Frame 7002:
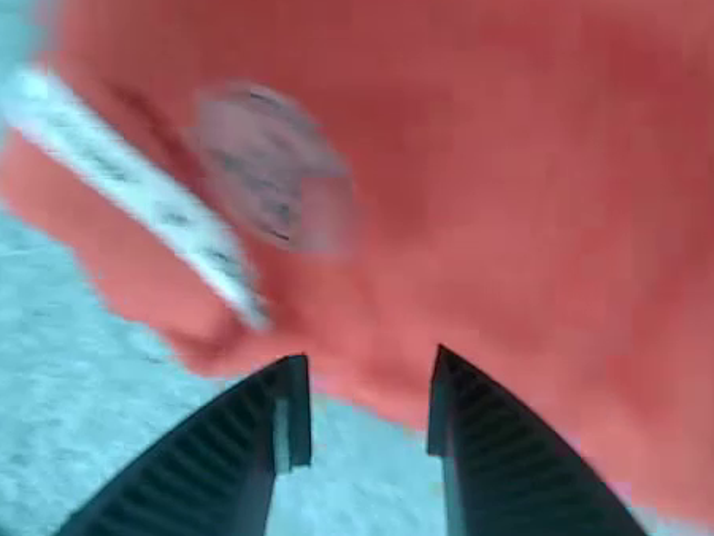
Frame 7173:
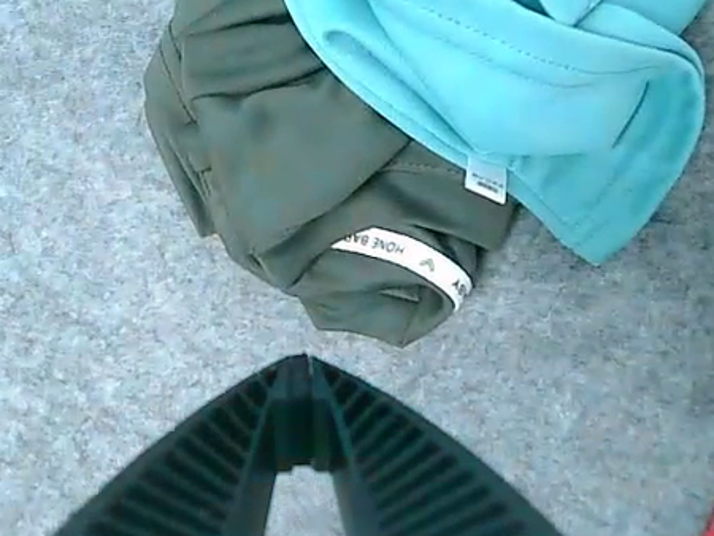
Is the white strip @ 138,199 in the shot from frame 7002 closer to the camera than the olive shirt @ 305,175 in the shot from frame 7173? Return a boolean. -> true
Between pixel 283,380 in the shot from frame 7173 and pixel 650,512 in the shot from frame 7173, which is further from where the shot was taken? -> pixel 650,512 in the shot from frame 7173
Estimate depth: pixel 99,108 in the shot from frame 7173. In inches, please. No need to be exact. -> 11
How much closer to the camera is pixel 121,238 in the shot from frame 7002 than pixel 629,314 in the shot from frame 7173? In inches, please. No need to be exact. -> 3
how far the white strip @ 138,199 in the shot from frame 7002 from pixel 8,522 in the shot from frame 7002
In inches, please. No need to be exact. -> 4
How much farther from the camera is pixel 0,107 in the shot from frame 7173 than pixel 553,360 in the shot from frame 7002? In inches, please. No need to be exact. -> 4
